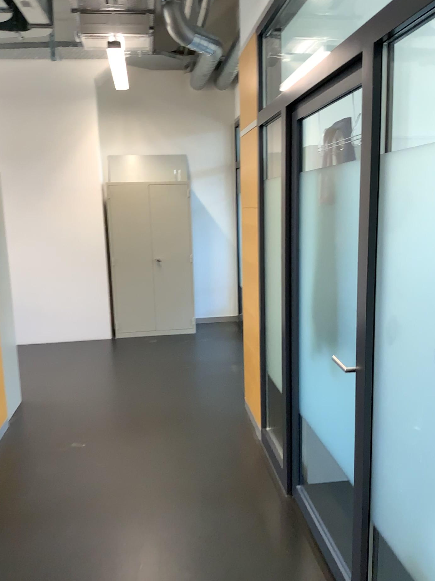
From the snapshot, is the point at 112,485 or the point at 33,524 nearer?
the point at 33,524

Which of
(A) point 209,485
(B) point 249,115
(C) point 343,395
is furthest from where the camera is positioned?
(B) point 249,115

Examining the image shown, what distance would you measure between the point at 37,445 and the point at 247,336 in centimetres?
162

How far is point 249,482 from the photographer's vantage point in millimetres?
2928

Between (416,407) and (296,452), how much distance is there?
1.45 m

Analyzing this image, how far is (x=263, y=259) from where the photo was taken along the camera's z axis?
3.19m

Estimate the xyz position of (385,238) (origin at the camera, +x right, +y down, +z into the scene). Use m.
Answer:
(0.52, -0.16, 1.56)

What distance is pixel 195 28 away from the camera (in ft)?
14.6

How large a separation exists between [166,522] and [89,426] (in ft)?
4.41

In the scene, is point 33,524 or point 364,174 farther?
point 33,524

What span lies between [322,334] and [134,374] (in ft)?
9.78

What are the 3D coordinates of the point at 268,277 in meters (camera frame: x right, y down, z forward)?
(0.31, -0.08, 3.05)

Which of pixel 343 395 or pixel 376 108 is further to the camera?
pixel 343 395

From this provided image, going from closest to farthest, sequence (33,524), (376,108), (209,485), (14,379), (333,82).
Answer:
(376,108)
(333,82)
(33,524)
(209,485)
(14,379)

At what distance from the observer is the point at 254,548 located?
2351 mm

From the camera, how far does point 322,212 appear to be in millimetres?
2200

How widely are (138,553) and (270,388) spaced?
1236 mm

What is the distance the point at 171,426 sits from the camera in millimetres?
3697

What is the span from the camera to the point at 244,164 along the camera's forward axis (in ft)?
10.9

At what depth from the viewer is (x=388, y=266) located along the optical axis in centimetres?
154

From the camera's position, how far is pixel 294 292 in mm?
2522

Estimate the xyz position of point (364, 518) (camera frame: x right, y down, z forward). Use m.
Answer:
(0.52, 0.81, 1.79)

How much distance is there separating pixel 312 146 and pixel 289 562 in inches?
74.1
